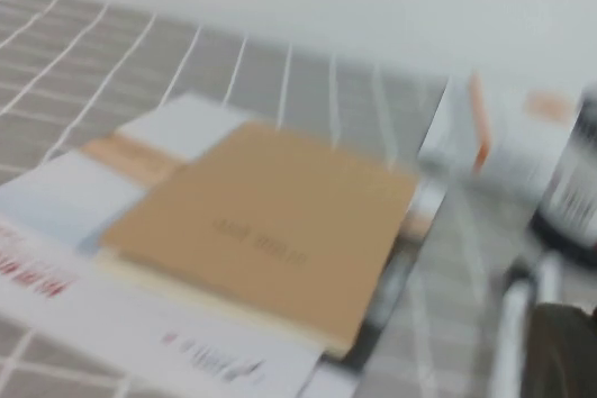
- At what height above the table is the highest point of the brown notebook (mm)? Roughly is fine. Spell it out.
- nineteen millimetres
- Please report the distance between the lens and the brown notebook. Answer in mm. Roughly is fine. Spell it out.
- four hundred nineteen millimetres
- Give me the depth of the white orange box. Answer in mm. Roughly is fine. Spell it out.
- six hundred thirty-one millimetres
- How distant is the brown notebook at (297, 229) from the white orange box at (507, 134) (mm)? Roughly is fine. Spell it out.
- two hundred ninety-four millimetres
